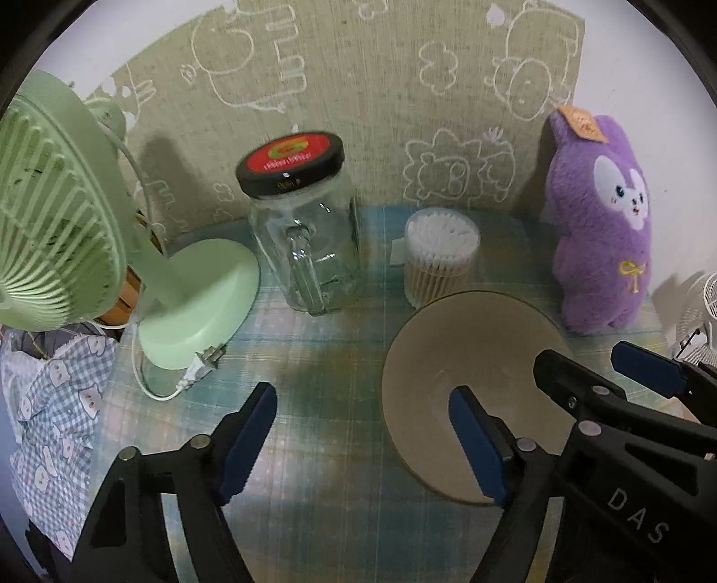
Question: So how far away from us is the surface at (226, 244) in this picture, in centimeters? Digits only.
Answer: 28.9

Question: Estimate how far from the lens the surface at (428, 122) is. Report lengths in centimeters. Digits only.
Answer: 21.1

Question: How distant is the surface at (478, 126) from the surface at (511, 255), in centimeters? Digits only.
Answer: 14.1

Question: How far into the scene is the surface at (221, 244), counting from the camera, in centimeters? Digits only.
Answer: 28.9

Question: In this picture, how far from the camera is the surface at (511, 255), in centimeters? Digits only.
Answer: 26.2

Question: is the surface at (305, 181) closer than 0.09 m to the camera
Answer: no

